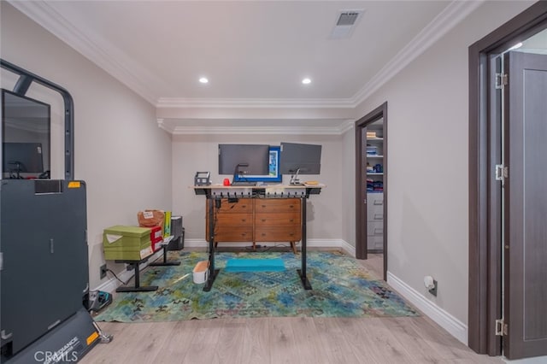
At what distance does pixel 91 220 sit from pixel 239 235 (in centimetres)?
210

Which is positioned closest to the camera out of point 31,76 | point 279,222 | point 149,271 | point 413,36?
point 31,76

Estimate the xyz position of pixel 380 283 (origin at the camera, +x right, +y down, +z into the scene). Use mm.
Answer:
(1358, 1282, 2643)

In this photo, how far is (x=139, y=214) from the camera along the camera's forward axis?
2.73 meters

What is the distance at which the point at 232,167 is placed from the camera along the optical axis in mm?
4117

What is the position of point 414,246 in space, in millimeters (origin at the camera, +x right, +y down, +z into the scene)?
(1456, 668, 2162)

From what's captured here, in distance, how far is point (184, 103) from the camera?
3434 millimetres

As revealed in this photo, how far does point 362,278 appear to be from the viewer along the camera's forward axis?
9.14 feet

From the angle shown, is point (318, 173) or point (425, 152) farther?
point (318, 173)

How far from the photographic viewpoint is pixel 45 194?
56.8 inches

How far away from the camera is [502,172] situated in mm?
1503

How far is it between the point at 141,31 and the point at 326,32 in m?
1.68

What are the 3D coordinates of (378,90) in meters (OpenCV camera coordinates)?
(1.41, -1.24, 2.81)

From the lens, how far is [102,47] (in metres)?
2.13

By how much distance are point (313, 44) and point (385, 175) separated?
1748mm

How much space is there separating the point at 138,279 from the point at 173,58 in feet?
8.41

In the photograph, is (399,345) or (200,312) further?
(200,312)

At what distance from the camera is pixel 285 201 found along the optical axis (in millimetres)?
3795

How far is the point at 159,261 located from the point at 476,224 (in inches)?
155

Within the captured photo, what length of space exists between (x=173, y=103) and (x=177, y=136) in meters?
0.83

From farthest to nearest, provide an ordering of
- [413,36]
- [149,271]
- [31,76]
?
[149,271] > [413,36] > [31,76]

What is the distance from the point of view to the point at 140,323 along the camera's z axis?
1.91 metres

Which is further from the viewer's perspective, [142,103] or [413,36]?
[142,103]
